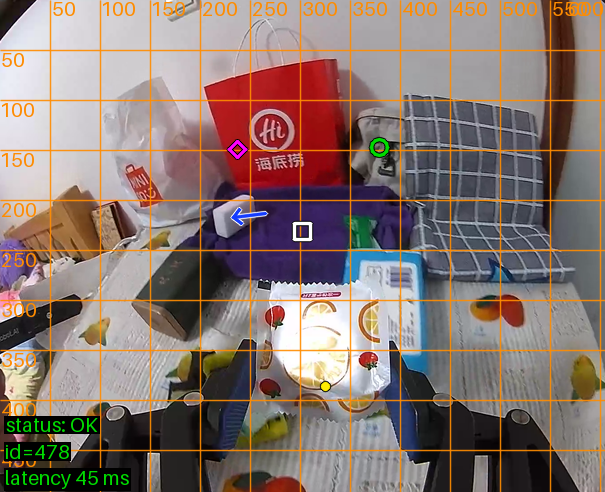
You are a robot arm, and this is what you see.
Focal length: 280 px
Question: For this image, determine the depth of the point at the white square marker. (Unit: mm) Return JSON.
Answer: {"estimate_mm": 466}

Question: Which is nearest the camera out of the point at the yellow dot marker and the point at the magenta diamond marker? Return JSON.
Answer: {"estimate": "point at the yellow dot marker"}

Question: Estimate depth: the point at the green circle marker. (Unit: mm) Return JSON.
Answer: {"estimate_mm": 467}

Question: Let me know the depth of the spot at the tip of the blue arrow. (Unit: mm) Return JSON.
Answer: {"estimate_mm": 473}

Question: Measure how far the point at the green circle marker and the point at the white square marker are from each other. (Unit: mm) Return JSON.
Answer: {"estimate_mm": 208}

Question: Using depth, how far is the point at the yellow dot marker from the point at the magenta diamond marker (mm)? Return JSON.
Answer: {"estimate_mm": 502}

